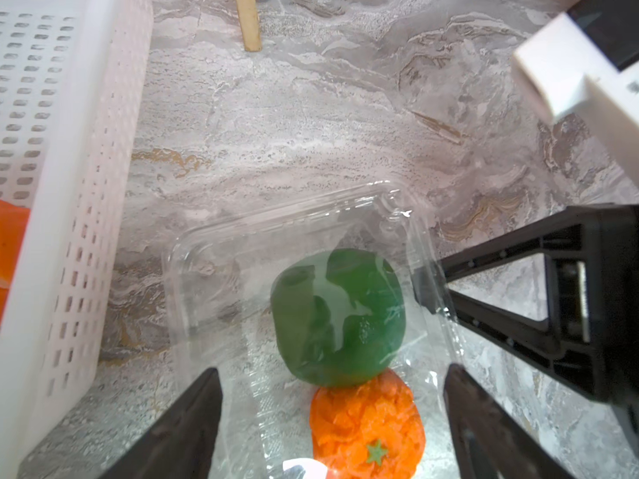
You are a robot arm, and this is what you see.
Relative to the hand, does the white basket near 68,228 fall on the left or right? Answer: Left
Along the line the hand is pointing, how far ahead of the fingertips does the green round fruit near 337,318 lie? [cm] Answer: 4.0 cm
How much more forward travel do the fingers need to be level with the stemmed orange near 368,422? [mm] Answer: 18 mm
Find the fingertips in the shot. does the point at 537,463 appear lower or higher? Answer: Lower
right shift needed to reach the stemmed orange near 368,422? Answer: Yes
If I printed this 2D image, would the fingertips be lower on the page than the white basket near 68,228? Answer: Yes
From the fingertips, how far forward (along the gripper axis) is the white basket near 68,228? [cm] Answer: 2.9 cm
